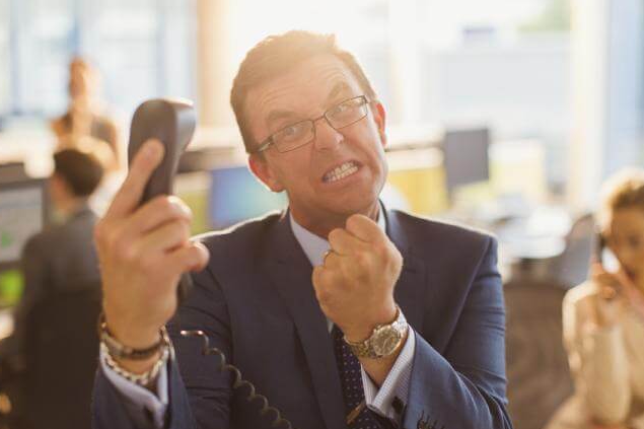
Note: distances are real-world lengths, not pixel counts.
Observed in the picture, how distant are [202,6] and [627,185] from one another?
20.1 ft

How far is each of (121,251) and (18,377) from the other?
273 centimetres

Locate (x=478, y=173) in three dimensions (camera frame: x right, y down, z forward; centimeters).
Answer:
(98, -25, 596)

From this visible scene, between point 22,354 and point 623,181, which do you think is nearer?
point 623,181

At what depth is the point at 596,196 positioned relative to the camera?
7.05 metres

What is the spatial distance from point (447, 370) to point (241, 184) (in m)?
3.41

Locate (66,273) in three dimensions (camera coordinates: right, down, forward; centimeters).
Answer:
(-100, 23, 370)

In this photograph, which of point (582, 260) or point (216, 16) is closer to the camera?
point (582, 260)

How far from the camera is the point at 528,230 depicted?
18.4ft

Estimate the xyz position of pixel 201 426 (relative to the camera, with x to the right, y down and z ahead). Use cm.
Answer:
(-16, 28, 126)

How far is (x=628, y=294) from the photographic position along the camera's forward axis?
2.41 m

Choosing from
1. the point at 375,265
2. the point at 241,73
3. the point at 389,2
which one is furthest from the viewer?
the point at 389,2

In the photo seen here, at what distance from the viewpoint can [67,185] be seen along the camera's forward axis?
3.79 m

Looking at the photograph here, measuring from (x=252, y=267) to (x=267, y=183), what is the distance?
13 centimetres

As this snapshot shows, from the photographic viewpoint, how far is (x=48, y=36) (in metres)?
12.4

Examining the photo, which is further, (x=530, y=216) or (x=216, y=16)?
(x=216, y=16)

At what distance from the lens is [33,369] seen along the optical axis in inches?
128

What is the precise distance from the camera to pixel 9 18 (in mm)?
12108

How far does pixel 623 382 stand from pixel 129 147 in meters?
1.71

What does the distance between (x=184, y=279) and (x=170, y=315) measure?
0.13 ft

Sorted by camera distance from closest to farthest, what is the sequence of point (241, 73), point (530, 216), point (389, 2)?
point (241, 73), point (530, 216), point (389, 2)

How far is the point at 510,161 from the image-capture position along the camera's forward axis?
6388 millimetres

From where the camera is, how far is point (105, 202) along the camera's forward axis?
4.47 metres
